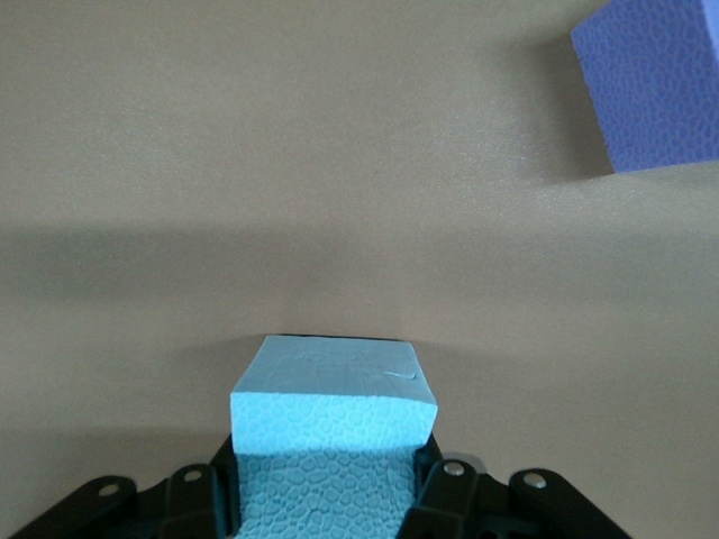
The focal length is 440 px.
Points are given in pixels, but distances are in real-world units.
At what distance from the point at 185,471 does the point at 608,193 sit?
0.604 ft

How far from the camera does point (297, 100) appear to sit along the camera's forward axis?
0.17 metres

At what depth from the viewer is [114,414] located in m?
0.19

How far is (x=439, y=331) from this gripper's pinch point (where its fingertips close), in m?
0.06

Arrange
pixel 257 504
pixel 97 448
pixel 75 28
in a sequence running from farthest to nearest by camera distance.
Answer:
pixel 97 448 → pixel 75 28 → pixel 257 504

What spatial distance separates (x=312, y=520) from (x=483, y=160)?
143mm

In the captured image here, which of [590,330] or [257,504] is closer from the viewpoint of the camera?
[257,504]

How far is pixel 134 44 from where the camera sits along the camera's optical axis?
167 millimetres

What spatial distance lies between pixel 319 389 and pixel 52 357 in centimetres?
13.3

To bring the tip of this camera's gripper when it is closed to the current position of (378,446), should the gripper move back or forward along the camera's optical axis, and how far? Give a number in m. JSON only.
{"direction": "back", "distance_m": 0.035}

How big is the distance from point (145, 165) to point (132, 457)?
0.13m

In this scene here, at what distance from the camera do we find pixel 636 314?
0.19 m

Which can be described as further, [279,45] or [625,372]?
[625,372]

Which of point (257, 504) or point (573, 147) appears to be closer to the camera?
point (257, 504)

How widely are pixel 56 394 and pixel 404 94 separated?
19.5 cm

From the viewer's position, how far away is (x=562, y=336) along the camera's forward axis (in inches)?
7.43

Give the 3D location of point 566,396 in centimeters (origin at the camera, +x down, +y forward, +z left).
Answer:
(5.6, 19.3, -9.1)

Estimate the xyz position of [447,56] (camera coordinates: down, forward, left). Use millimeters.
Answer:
(-85, 170, -34)

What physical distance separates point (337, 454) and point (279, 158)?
0.370 feet

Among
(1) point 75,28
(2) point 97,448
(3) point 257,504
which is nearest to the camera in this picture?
(3) point 257,504

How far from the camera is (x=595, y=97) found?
0.562 ft

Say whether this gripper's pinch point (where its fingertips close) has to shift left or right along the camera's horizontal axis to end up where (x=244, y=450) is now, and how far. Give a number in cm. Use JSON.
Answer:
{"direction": "left", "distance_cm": 2.4}

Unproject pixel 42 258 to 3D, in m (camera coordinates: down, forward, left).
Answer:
(-0.005, 0.178, 0.133)

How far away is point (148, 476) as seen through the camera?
19.4 centimetres

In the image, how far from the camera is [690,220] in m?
0.18

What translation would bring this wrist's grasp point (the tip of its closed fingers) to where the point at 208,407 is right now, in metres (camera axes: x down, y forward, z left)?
(0.000, 0.026, 0.057)

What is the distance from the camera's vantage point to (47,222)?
176mm
